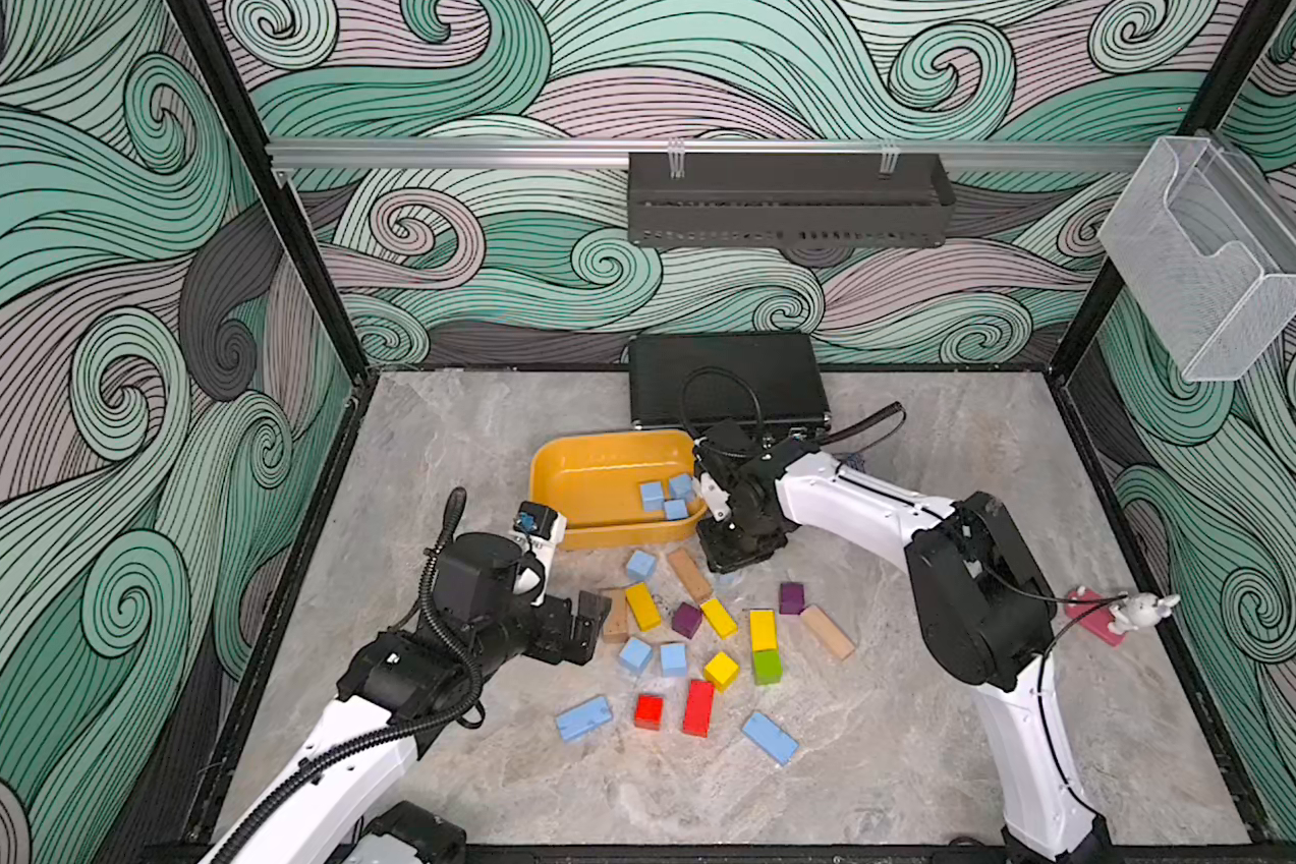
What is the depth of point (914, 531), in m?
0.589
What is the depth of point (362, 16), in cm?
85.0
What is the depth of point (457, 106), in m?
0.947
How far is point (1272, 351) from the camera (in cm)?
79.6
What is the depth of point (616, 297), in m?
1.180
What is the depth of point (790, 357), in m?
1.218
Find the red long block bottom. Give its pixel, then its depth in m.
(699, 702), 0.879 m
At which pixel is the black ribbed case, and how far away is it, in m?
(731, 388), 0.949 m
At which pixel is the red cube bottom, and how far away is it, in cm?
(648, 708), 84.7 cm
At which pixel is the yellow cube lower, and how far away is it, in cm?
(723, 671), 88.4 cm
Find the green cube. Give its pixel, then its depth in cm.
(768, 667), 90.3 cm
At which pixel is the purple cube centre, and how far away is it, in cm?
(685, 622), 92.9 cm
